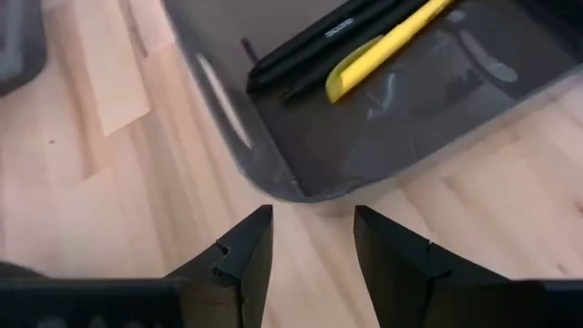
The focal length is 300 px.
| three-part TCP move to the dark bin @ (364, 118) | Right by 3.5 cm, then up by 2.0 cm, then forward by 8.2 cm |
